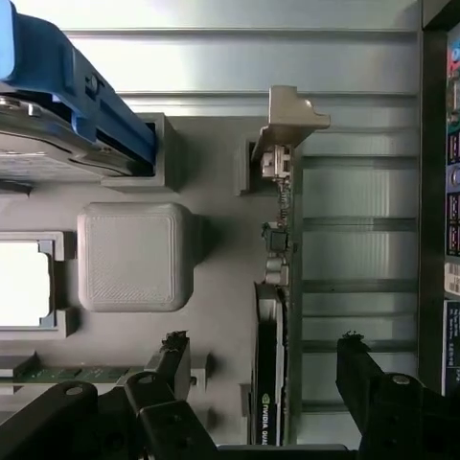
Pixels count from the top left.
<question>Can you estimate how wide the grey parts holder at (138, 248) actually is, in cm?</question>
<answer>3.0 centimeters</answer>
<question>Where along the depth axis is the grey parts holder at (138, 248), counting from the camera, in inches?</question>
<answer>3.8 inches</answer>
